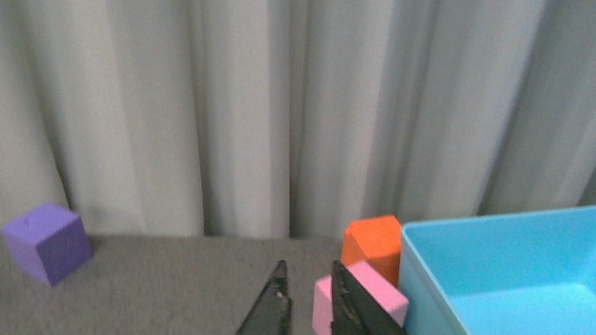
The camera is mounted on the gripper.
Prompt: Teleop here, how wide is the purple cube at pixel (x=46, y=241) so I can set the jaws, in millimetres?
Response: About 85 millimetres.

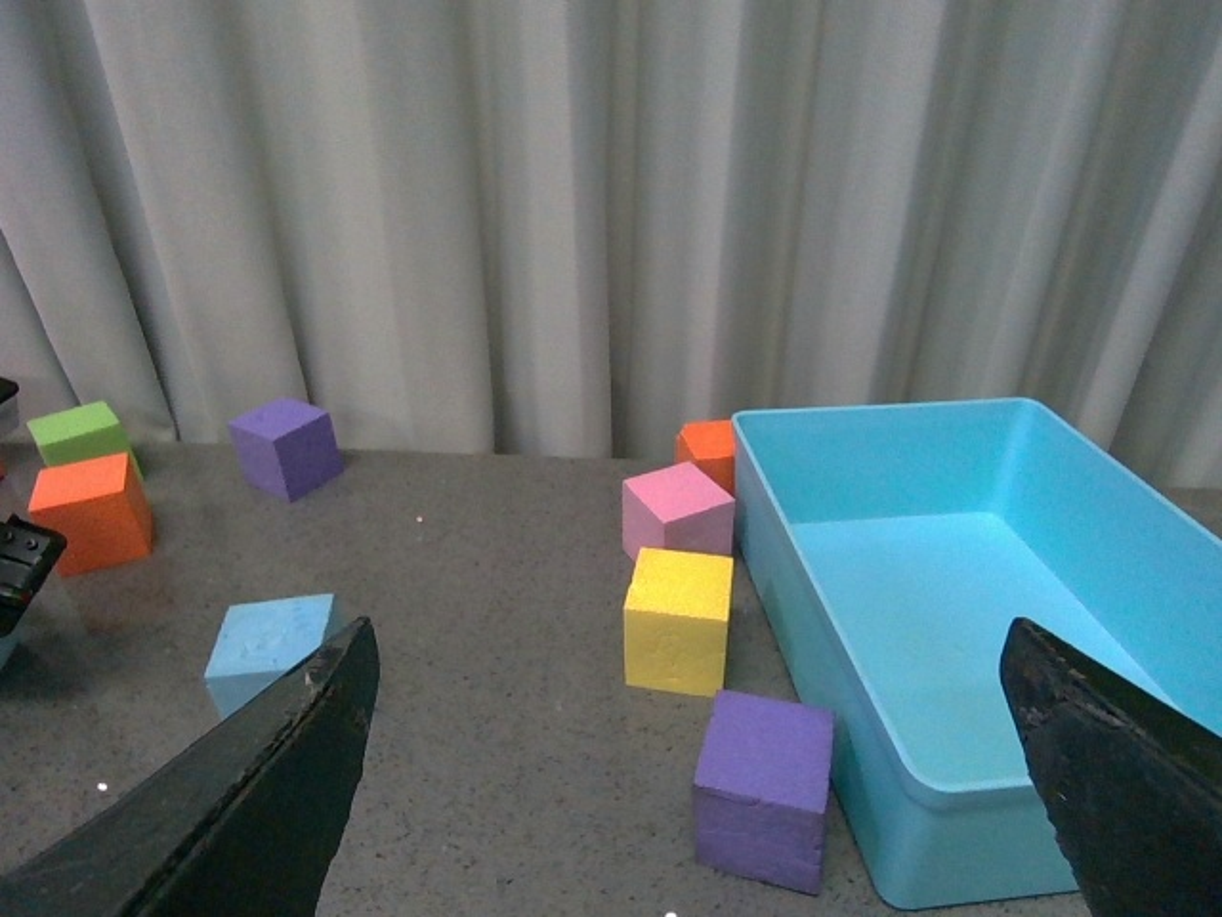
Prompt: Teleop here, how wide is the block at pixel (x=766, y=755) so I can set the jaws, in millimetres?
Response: About 58 millimetres.

